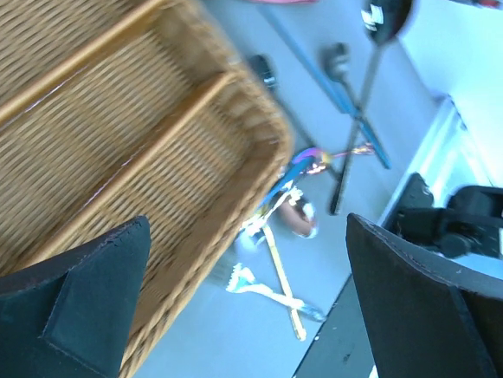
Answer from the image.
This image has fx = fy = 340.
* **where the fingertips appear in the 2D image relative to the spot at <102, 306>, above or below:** Above
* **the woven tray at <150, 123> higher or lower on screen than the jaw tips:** Higher
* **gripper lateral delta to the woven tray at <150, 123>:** Left: 3.7 inches
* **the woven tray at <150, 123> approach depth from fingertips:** 6.7 inches
